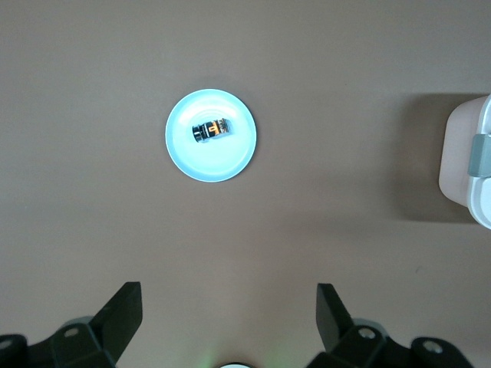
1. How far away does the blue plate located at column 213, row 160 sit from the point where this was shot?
The depth is 24.5in.
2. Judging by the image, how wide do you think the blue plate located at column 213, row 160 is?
About 7.2in, judging by the image.
